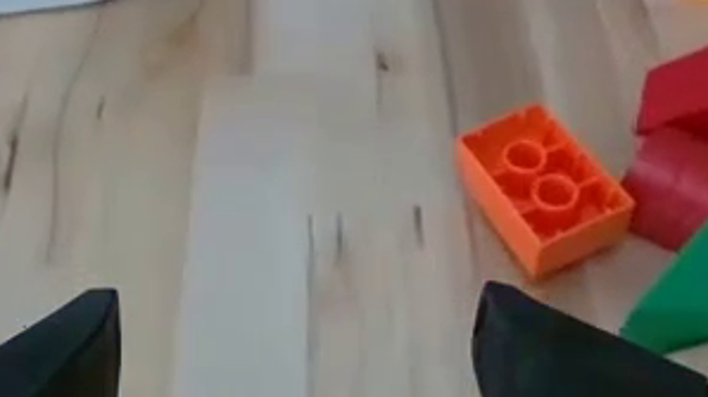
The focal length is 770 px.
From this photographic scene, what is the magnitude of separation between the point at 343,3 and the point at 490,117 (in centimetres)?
8.8

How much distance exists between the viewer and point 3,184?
0.292 meters

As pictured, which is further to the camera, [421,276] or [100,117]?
[100,117]

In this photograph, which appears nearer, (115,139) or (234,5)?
(115,139)

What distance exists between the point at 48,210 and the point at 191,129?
0.211 feet

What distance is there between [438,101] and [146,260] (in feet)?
0.408

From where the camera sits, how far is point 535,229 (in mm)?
250

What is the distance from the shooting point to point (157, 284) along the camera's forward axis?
0.261 metres

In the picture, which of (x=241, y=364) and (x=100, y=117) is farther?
(x=100, y=117)

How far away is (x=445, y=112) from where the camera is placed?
29.5 cm

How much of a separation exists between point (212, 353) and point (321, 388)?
0.037 metres

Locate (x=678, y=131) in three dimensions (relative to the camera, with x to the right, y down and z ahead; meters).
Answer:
(0.104, -0.022, 0.273)

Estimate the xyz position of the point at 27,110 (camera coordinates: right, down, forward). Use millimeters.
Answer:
(-141, -38, 314)

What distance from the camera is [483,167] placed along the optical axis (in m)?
0.251

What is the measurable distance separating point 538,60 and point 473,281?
3.91 inches

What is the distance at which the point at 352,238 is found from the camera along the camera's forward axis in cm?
26.7

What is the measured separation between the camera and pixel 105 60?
0.328m

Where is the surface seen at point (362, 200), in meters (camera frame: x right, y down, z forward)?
(0.002, 0.001, 0.275)

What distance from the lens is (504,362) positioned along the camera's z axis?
0.101m

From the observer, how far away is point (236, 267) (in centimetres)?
26.3

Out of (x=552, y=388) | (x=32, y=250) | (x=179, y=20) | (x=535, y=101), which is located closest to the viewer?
(x=552, y=388)

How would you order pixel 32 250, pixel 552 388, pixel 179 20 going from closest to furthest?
pixel 552 388, pixel 32 250, pixel 179 20

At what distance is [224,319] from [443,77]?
0.127 m
